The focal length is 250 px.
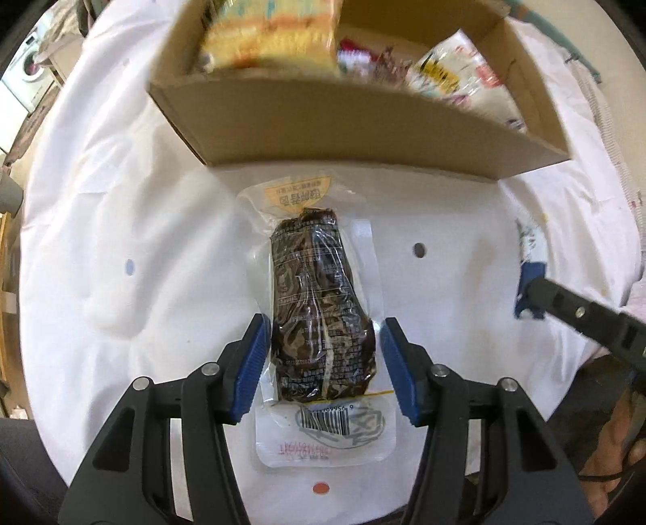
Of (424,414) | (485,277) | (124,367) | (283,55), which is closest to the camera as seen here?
(424,414)

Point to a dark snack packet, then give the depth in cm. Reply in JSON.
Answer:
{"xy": [319, 315], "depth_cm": 10.9}

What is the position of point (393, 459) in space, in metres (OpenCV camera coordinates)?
(0.048, 0.139, 0.125)

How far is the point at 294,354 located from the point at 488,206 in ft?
0.661

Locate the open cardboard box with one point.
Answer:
(363,133)

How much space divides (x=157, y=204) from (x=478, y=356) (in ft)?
0.854

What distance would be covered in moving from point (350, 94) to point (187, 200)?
124 millimetres

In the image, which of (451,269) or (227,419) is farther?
(451,269)

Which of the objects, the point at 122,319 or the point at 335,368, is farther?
the point at 122,319

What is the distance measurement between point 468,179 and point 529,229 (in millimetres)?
89

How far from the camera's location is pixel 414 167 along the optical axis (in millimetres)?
177

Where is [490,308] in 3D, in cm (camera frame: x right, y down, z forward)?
(13.2, 4.0, 16.4)

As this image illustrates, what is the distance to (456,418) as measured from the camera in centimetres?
5.2

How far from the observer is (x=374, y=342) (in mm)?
108

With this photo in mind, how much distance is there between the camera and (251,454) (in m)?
0.116

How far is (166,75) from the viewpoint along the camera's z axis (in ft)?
0.221

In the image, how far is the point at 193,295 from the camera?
0.138 meters

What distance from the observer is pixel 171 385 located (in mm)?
67

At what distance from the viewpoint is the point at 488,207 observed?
186 millimetres
